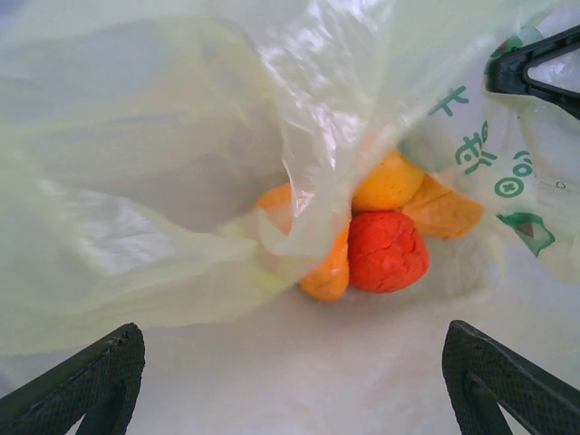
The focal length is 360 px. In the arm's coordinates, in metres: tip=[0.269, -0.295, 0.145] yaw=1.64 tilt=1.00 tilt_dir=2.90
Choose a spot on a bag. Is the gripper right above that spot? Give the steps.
Bag: pixel (137, 181)
Spot straight below the gripper: (193, 367)
Offset right in the image ≈ -0.050 m
Offset up in the image ≈ 0.114 m
Image right, in the arm's axes = (cos(yaw), sin(yaw)) = (cos(1.64), sin(1.64)) = (-0.069, 0.998)
Image up, in the arm's axes = (-sin(yaw), cos(yaw)) = (-0.998, -0.069)
Move = offset right × image right + offset up × image up = -0.050 × (-0.069, 0.998) + 0.114 × (-0.998, -0.069) = (-0.110, -0.058) m
New position = tip + move = (0.269, -0.295) + (-0.110, -0.058) = (0.159, -0.353) m
Distance to move = √((-0.110)² + (-0.058)²) = 0.124 m
Lined up (within 0.02 m)? 0.124 ≥ 0.02, so no
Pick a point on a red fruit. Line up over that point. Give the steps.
Red fruit: pixel (387, 251)
Spot straight below the gripper: (193, 367)
Offset right in the image ≈ 0.110 m
Offset up in the image ≈ 0.071 m
Image right, in the arm's axes = (cos(yaw), sin(yaw)) = (cos(1.64), sin(1.64)) = (-0.069, 0.998)
Image up, in the arm's axes = (-sin(yaw), cos(yaw)) = (-0.998, -0.069)
Move = offset right × image right + offset up × image up = 0.110 × (-0.069, 0.998) + 0.071 × (-0.998, -0.069) = (-0.078, 0.105) m
New position = tip + move = (0.269, -0.295) + (-0.078, 0.105) = (0.191, -0.190) m
Distance to move = √((-0.078)² + 0.105²) = 0.131 m
Lined up before the move (within 0.02 m)? 0.131 ≥ 0.02, so no
